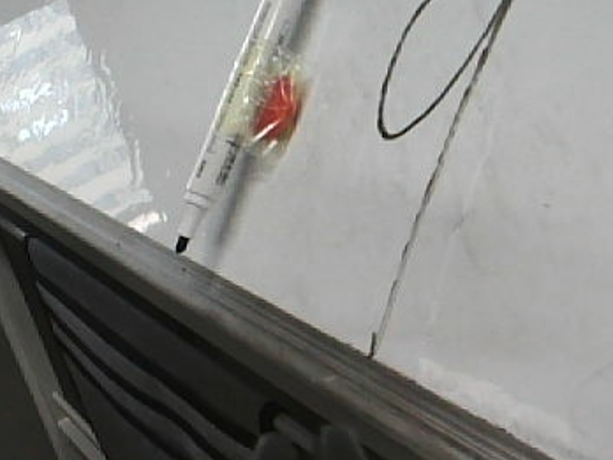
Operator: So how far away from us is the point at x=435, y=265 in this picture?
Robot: Maybe 29.6 cm.
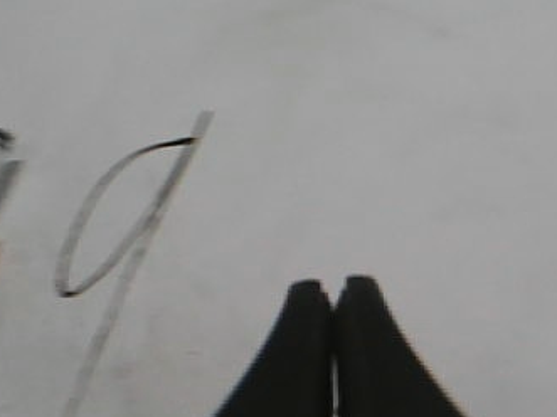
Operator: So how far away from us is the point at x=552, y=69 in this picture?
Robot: Maybe 28.4 cm.
